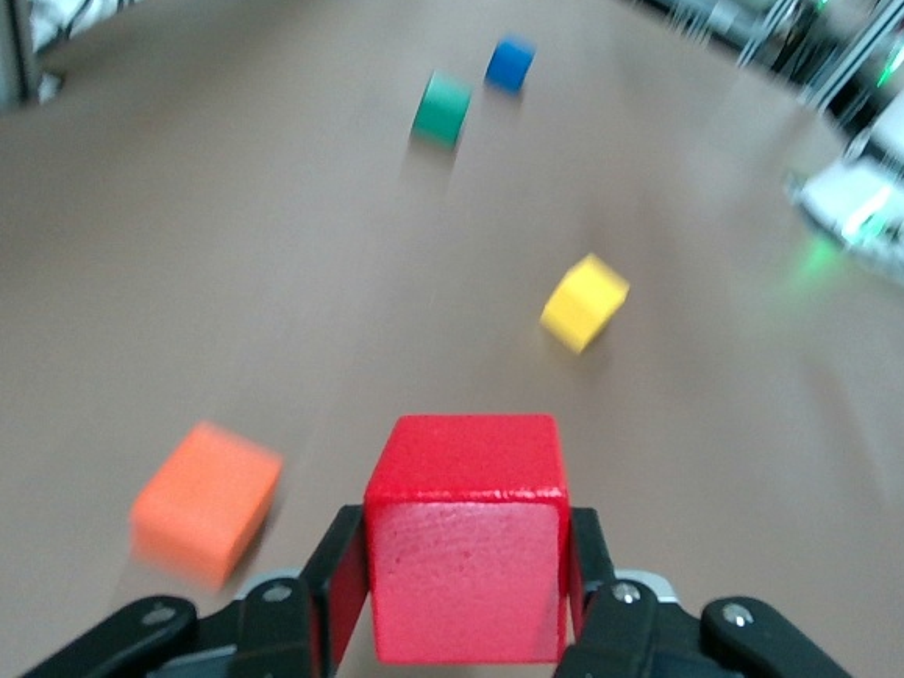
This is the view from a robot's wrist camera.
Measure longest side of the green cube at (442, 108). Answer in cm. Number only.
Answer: 7
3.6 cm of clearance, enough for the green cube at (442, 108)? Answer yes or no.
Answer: No.
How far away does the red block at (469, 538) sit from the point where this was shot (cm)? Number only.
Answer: 14
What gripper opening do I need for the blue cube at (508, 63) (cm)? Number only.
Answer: 5
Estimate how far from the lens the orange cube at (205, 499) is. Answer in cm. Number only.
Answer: 29
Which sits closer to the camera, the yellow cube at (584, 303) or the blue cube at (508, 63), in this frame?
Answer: yellow cube
